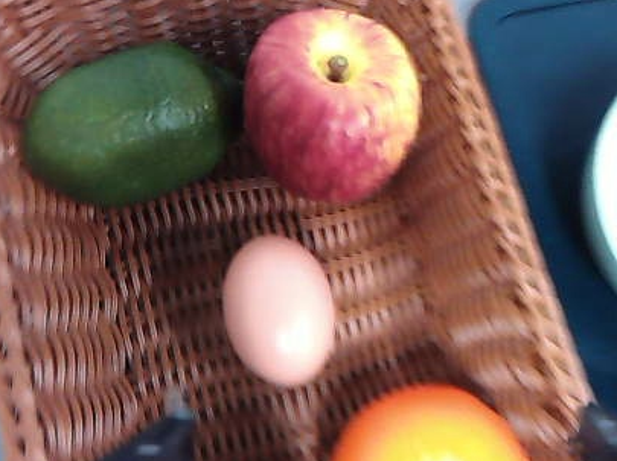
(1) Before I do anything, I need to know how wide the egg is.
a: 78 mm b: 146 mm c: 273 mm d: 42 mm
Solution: d
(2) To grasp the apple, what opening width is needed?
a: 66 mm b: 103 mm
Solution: a
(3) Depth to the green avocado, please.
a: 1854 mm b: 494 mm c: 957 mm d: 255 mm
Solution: d
